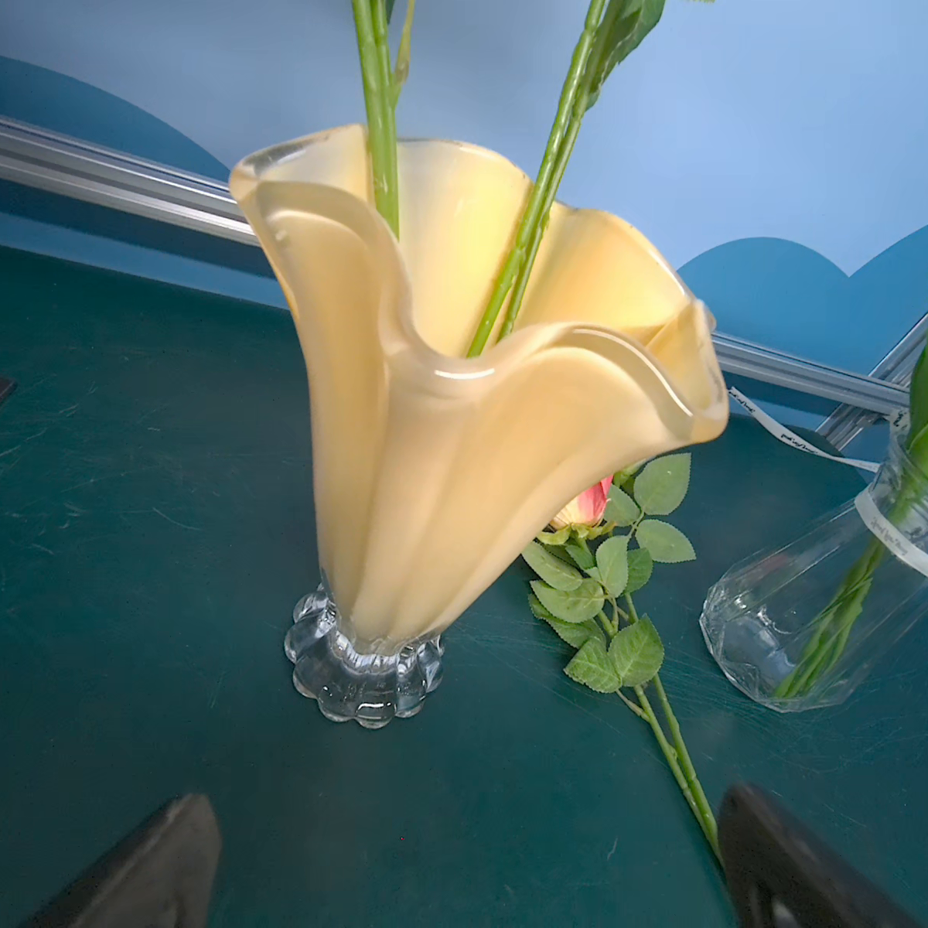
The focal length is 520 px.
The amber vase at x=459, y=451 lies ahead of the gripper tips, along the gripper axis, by 6.4 cm.
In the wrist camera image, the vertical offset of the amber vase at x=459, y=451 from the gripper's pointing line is 3.6 cm up.
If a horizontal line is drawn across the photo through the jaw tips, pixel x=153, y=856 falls below it.
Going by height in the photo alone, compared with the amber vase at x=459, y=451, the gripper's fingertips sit lower.
